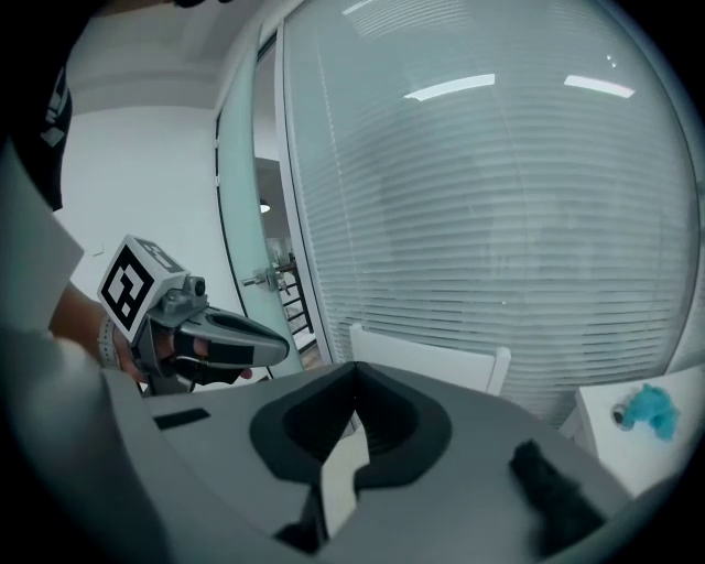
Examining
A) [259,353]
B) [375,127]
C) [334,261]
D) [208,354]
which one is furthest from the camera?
[334,261]

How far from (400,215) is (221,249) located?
1.355 metres

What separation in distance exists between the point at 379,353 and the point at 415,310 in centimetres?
15.0

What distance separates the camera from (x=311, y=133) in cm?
40.2

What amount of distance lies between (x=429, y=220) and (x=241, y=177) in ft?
2.273

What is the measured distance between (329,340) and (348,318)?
0.152 metres

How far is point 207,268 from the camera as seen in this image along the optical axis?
103.6 centimetres

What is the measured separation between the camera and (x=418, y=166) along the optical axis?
0.929 ft

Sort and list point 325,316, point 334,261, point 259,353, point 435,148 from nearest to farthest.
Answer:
point 259,353 → point 435,148 → point 334,261 → point 325,316

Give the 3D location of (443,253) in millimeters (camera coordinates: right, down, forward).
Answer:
(176, -54, 301)

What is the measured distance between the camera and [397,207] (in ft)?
1.097

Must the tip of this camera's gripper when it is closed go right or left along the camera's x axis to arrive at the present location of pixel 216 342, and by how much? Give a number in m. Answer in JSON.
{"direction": "left", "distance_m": 0.105}

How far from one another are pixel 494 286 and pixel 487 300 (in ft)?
0.093

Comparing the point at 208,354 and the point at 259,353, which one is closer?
the point at 208,354

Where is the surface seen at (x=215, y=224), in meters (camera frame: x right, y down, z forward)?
(-1.069, -0.443, 1.029)

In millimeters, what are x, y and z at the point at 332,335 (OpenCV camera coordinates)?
(-79, 197, 585)

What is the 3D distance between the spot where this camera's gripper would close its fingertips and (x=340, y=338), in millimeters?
477

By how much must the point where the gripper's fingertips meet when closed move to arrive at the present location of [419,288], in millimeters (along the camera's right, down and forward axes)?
(149, -39, 240)

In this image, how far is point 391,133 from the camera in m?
0.286

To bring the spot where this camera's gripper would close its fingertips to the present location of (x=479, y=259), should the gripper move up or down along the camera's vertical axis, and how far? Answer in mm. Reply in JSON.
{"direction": "up", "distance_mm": 93}

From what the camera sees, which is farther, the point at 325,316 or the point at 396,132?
the point at 325,316

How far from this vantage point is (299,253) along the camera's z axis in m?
0.534

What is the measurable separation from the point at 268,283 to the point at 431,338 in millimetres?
498

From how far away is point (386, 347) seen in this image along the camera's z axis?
39.8cm

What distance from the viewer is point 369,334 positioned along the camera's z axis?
1.392 ft

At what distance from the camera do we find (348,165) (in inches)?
14.57

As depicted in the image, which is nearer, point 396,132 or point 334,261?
point 396,132
